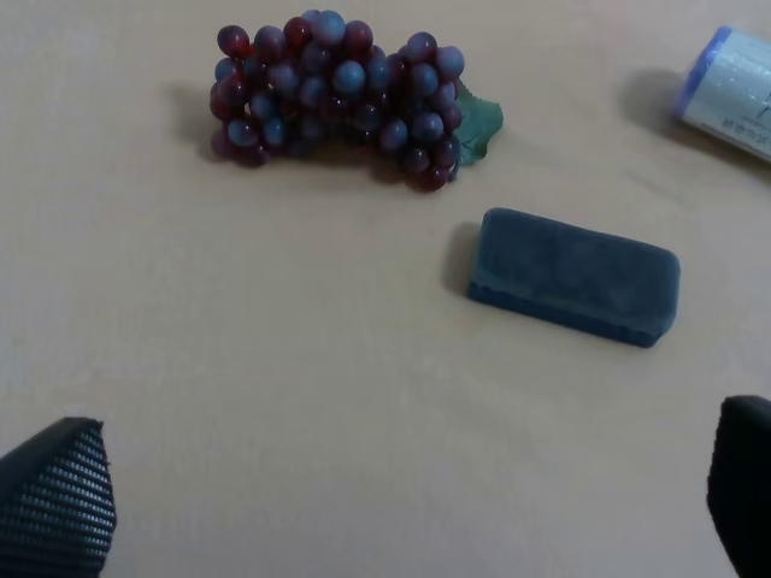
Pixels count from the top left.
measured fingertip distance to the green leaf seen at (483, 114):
37.8 centimeters
